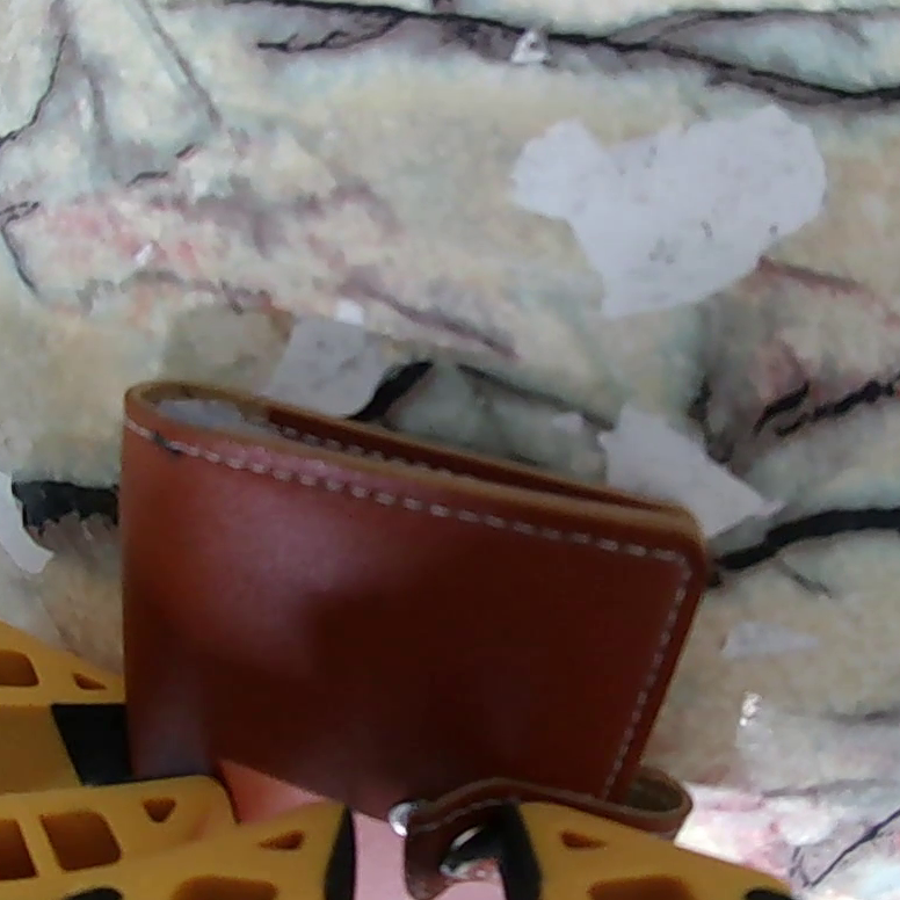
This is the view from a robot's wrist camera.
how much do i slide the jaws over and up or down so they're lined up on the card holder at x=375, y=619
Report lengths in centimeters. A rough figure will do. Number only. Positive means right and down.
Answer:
[-1, -2]
